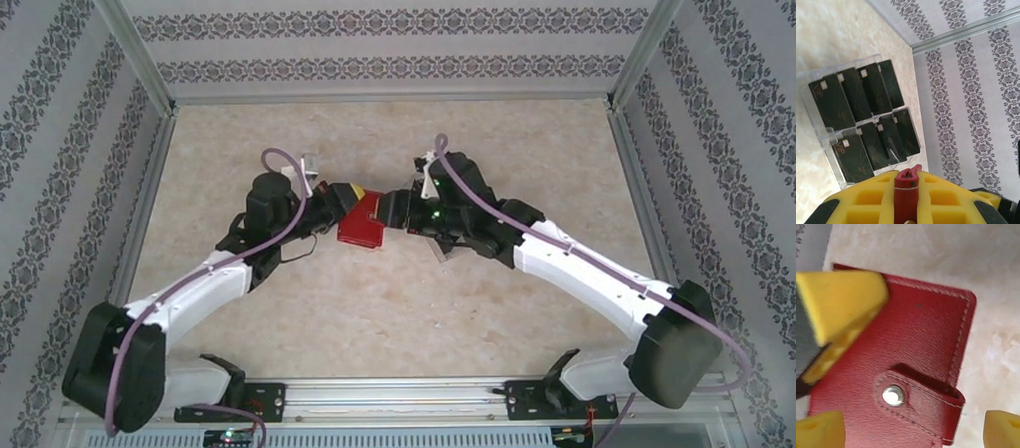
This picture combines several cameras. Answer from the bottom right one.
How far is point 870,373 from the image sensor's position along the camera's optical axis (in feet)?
0.451

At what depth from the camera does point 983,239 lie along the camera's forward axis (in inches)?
13.00

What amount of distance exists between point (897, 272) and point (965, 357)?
18.6 cm

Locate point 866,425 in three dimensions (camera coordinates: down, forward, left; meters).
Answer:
(0.044, 0.140, 0.020)

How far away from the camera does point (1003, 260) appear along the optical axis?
309mm

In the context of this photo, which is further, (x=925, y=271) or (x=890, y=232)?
(x=890, y=232)

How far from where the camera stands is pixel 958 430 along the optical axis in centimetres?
32.8

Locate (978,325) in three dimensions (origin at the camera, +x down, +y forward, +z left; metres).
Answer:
(-0.012, 0.324, -0.083)

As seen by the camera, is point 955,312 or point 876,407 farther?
point 876,407

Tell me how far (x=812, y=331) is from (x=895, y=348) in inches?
1.48

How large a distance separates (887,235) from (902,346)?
38.4cm

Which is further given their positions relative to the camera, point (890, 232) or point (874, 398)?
point (890, 232)

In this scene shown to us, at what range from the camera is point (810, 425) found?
82mm

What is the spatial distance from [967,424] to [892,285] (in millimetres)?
242

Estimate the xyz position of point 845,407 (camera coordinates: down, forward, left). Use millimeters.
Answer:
(37, 146, 32)

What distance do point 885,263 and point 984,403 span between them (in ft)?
0.916

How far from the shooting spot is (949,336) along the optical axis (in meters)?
0.117

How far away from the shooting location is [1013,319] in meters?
0.294

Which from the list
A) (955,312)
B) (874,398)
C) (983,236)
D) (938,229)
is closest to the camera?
(955,312)

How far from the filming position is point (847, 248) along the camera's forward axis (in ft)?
1.824

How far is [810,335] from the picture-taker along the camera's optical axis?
0.118 meters

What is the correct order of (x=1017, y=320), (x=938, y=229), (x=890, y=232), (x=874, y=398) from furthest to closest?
(x=890, y=232)
(x=938, y=229)
(x=1017, y=320)
(x=874, y=398)
